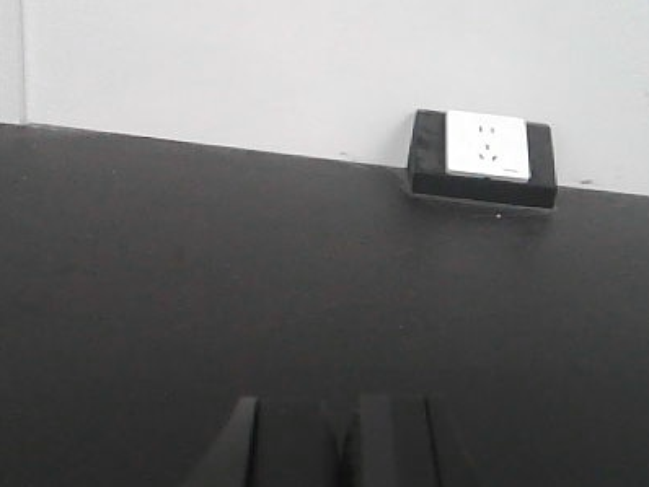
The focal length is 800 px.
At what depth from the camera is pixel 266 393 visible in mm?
452

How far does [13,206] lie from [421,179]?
0.381 metres

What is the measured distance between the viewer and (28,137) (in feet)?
2.754

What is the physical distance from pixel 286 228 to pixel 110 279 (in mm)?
176

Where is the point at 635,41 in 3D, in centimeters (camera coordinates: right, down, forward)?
(32.3, -21.0, 83.8)

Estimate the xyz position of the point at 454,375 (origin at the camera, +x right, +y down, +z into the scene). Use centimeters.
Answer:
(8.0, 8.1, 49.4)

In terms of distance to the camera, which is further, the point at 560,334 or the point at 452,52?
the point at 452,52

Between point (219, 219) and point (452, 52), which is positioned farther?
point (452, 52)

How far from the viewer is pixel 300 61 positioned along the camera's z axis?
2.807 ft

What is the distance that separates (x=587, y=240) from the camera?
2.447 ft

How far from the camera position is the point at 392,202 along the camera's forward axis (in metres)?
0.779

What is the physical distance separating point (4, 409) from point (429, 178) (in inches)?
19.70

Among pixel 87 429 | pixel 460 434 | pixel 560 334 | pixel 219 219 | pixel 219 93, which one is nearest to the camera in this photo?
pixel 87 429

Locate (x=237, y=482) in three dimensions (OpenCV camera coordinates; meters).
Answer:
(-0.010, 0.028, 0.096)

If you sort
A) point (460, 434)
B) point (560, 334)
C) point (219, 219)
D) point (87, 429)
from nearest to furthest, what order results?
point (87, 429)
point (460, 434)
point (560, 334)
point (219, 219)

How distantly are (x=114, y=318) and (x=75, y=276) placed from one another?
0.221 ft

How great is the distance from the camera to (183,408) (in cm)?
43.0

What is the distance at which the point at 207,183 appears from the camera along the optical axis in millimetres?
775

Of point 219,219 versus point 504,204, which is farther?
point 504,204

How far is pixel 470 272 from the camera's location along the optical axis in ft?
2.120

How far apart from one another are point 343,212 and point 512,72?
26.5 centimetres

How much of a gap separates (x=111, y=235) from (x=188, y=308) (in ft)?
0.436

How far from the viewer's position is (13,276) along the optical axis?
1.807 feet
